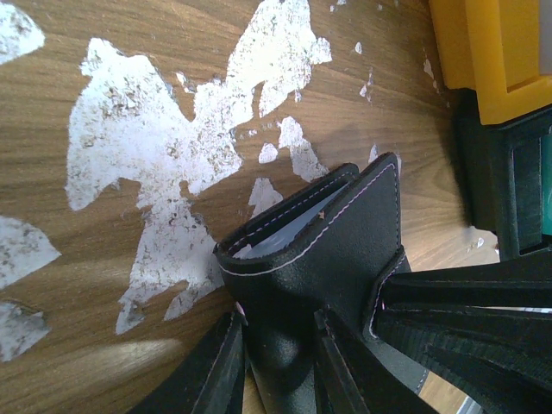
depth diff pixel column 229, row 37 - pixel column 22, row 387: 25 millimetres.
pixel column 110, row 169-pixel column 473, row 242 closer to camera: Pixel column 110, row 169.
depth of pixel column 104, row 127: 68 millimetres.
pixel column 232, row 178 observed depth: 92 millimetres.
depth at pixel column 437, row 181: 198 millimetres.
real distance pixel column 437, row 181 to pixel column 232, row 178: 151 millimetres.
real distance pixel column 473, row 242 to pixel column 104, row 127: 278 millimetres.
